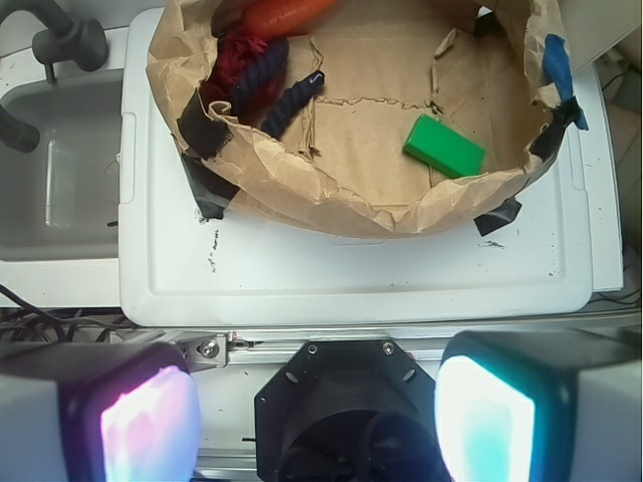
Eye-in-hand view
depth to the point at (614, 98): 29 cm
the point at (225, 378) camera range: 27 cm
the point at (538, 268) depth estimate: 27 cm
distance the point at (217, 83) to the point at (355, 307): 21 cm
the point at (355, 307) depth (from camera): 27 cm
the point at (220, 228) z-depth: 28 cm
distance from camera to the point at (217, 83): 25 cm
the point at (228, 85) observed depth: 25 cm
